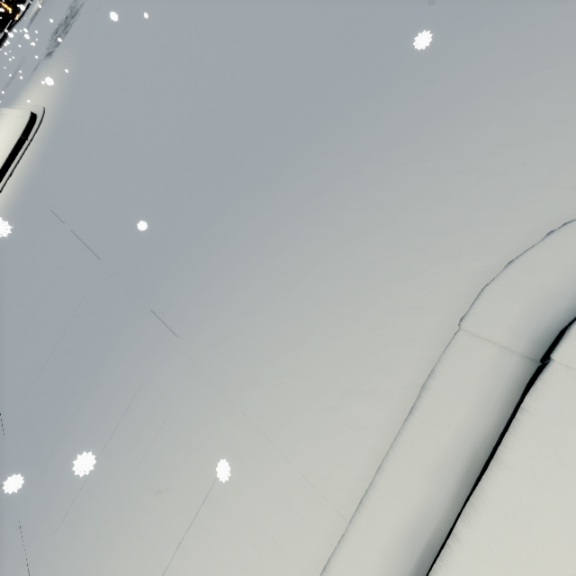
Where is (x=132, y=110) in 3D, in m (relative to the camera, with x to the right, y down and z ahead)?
(-3.22, -3.69, 5.98)

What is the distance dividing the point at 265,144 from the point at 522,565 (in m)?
3.72

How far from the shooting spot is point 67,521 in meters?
3.03

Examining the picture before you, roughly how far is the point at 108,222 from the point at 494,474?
18.6 ft

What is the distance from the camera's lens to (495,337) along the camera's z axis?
1597 millimetres

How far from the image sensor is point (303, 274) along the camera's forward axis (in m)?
2.48

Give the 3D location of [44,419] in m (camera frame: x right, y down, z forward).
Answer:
(-3.29, 1.78, 3.90)

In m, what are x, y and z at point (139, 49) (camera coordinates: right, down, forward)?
(-3.64, -5.85, 7.08)

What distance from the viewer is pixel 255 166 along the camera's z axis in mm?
3295

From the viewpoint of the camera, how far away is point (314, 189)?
2.73 metres

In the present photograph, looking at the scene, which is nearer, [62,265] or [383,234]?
[383,234]

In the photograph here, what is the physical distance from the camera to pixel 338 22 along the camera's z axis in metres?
3.36

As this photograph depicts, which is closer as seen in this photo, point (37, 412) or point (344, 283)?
point (344, 283)

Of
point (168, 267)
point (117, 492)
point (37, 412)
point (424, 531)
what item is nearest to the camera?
point (424, 531)

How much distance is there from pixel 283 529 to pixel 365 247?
6.73ft

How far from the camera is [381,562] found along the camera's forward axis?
155 centimetres

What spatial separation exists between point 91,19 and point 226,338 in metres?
16.8

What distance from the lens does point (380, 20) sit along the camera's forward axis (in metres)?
2.99

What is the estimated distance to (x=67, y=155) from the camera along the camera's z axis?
742cm

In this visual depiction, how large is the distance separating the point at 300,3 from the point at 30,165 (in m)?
10.1

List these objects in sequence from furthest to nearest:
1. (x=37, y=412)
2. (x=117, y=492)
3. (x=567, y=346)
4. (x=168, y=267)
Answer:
(x=37, y=412), (x=168, y=267), (x=117, y=492), (x=567, y=346)

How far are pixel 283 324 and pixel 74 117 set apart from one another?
32.8 ft

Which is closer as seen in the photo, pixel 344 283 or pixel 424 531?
pixel 424 531
